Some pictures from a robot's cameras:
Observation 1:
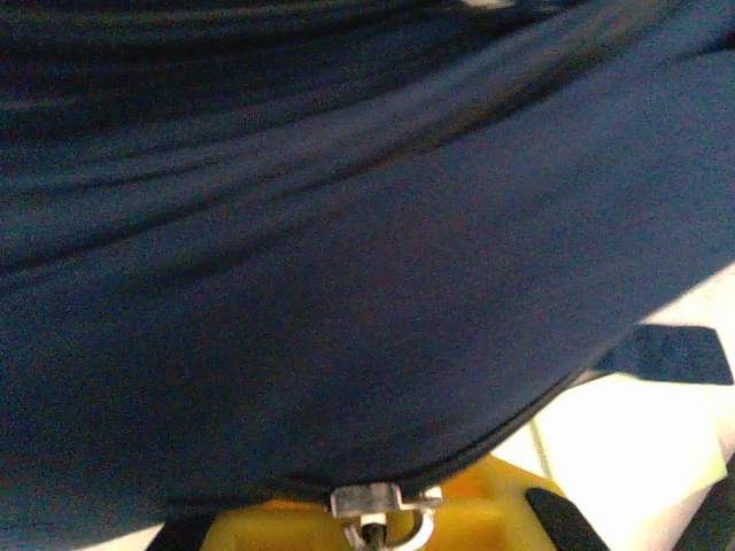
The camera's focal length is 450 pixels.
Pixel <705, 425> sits 7.1 inches from the camera.
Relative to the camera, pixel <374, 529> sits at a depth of 2.3 inches.
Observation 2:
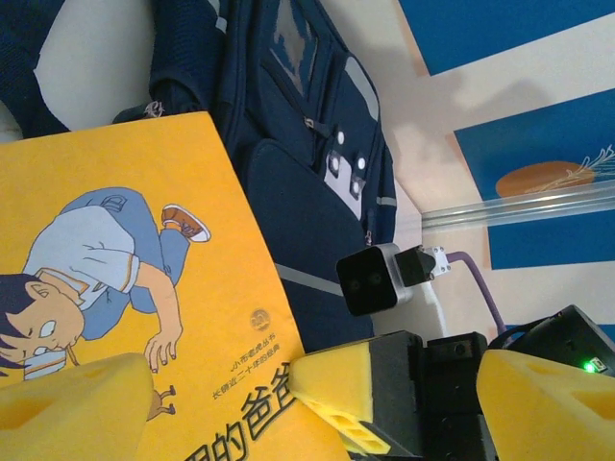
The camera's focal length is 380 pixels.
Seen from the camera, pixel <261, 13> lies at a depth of 11.8 inches.
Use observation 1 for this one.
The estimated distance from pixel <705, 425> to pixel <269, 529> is 7.6 inches.
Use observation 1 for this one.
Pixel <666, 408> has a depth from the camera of 6.9 inches.
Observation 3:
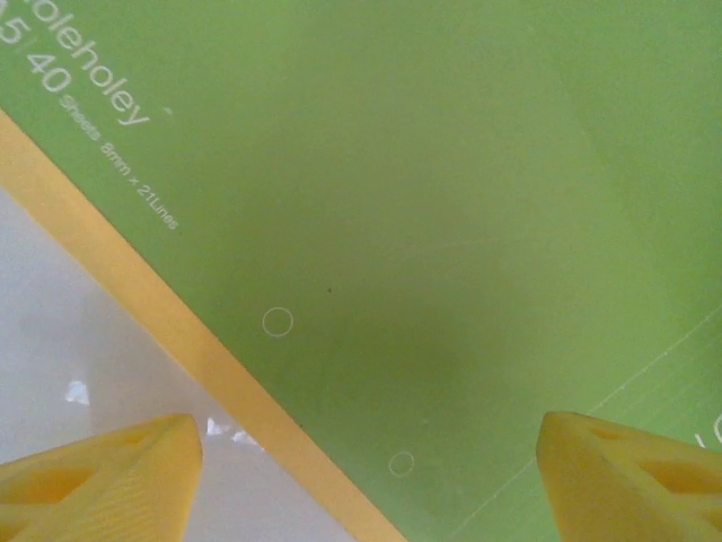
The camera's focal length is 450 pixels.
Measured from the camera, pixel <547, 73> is 3.9 inches away.
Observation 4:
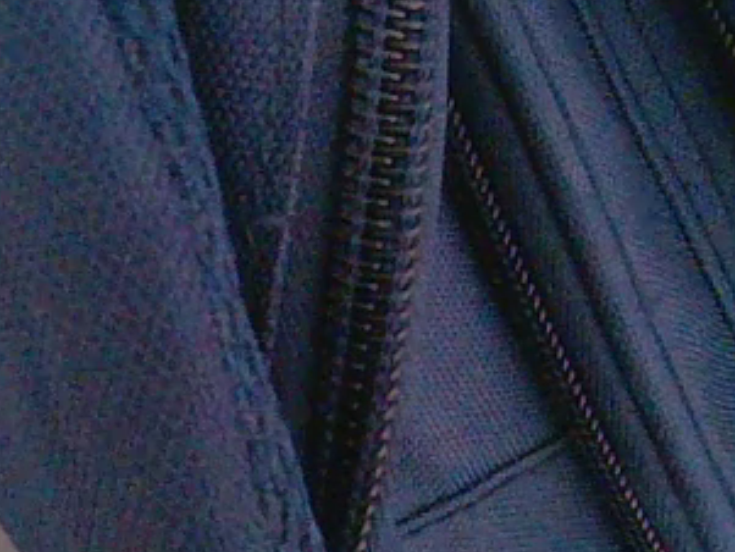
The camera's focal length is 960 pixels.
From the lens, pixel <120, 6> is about 2.5 inches away.
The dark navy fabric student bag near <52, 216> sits 2.4 inches from the camera.
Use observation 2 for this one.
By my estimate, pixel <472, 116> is 22.4 inches from the camera.
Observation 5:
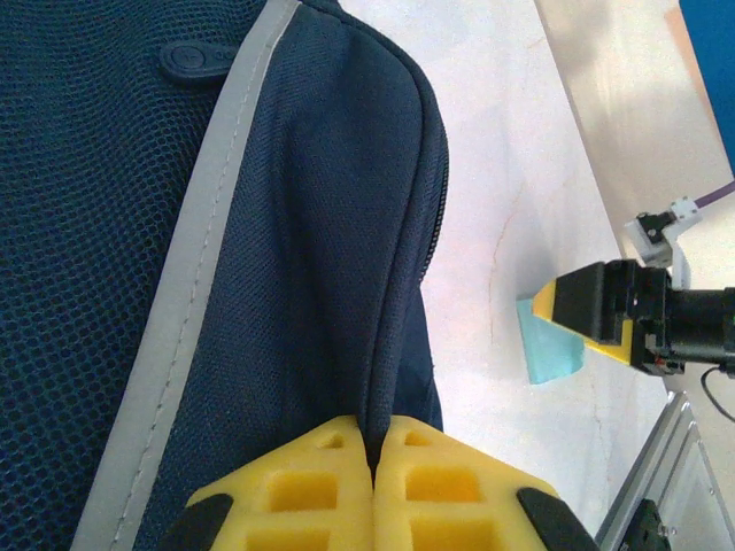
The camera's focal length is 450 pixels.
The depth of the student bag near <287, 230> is 3.9 inches.
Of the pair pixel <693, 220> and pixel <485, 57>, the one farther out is pixel <485, 57>.
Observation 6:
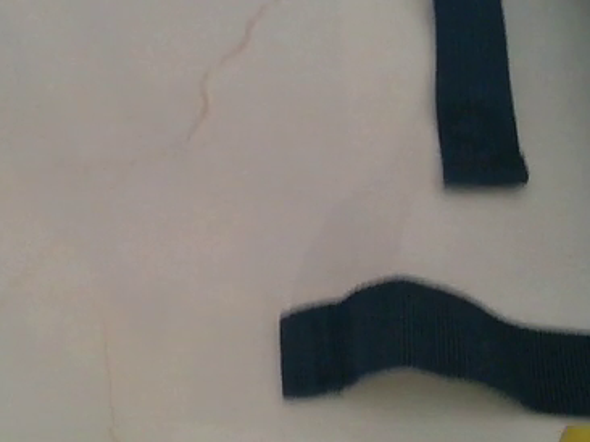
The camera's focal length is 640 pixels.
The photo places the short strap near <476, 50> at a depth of 9.1 inches.
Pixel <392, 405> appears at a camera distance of 6.8 inches.
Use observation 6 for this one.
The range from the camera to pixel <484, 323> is 7.0 inches.
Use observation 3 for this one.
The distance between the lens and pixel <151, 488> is 3.0 inches.
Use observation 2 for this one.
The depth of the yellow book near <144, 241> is 6.0 inches.
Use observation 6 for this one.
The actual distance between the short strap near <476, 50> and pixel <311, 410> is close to 5.4 inches.
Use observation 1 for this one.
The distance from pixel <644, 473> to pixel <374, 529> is 6.1 inches.
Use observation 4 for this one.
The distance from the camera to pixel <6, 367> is 2.5 inches.
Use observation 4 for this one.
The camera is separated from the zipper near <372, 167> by 3.2 inches.
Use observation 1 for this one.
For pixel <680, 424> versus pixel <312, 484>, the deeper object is pixel <680, 424>.
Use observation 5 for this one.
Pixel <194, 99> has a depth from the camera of 4.2 inches.
